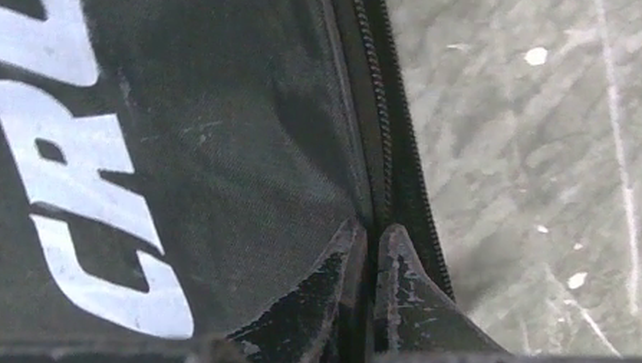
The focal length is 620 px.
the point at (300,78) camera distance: 20.1 cm
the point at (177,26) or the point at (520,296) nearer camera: The point at (177,26)
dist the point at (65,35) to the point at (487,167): 15.2 cm
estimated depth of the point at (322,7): 19.0 cm
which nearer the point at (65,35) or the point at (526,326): The point at (65,35)
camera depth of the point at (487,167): 23.1 cm
